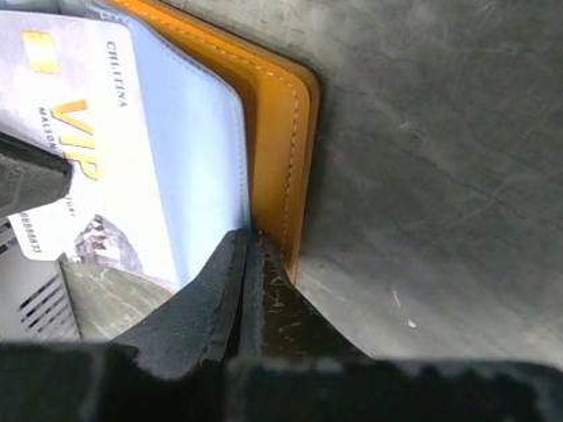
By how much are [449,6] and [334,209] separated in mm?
54

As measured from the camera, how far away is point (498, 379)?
0.03m

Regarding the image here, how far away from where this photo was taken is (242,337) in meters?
0.09

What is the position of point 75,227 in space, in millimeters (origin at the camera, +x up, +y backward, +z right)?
(-5, -179, -63)

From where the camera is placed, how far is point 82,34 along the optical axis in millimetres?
136

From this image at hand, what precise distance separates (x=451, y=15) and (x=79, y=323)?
25.0 cm

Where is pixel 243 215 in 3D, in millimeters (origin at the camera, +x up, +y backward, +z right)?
(-1, -140, -9)

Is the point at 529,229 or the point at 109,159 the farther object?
the point at 109,159

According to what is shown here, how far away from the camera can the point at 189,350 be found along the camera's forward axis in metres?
0.08

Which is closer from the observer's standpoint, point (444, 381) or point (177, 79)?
point (444, 381)

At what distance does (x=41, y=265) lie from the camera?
24.8cm

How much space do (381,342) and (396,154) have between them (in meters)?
0.06

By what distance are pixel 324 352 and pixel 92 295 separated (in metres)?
0.20

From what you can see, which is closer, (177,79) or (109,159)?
(177,79)

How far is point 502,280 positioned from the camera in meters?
0.11

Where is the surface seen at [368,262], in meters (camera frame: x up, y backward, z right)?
(-0.012, -0.134, 0.020)

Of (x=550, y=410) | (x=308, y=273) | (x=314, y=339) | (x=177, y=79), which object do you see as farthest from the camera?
(x=308, y=273)

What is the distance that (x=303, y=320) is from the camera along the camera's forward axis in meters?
0.09

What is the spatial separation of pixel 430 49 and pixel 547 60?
1.8cm

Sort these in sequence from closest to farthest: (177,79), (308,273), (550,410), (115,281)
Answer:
(550,410) → (177,79) → (308,273) → (115,281)

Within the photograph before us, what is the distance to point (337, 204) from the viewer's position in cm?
13.0

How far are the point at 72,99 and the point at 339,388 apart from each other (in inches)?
5.32

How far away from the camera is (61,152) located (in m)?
0.16
